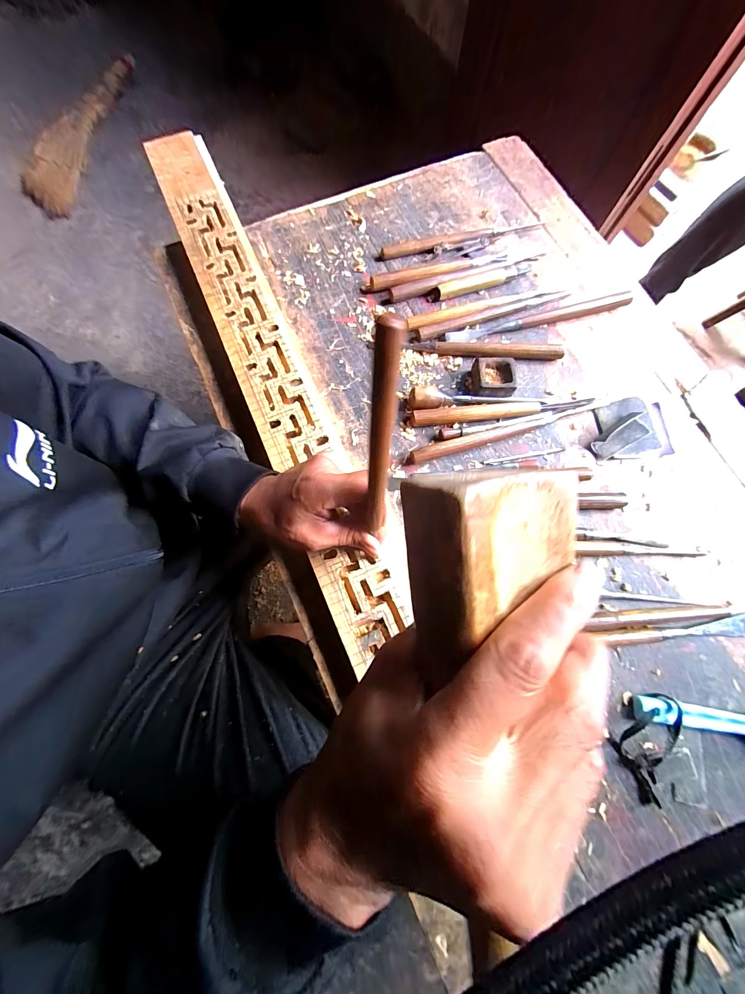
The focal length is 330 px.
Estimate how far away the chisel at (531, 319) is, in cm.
44.0
